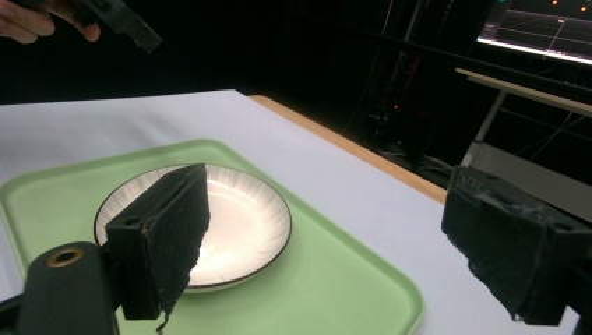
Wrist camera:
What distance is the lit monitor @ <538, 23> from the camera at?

50.3 in, roughly.

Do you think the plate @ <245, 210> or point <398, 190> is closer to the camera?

The closer one is the plate @ <245, 210>.

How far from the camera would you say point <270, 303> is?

Point <270, 303> sits about 10.4 in away.

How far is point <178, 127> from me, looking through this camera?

About 20.8 in.

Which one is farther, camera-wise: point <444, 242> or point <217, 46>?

Point <217, 46> is further away.

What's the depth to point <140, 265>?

Depth: 2.5 in.

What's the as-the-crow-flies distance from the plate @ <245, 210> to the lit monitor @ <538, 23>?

It comes to 62.1 in.

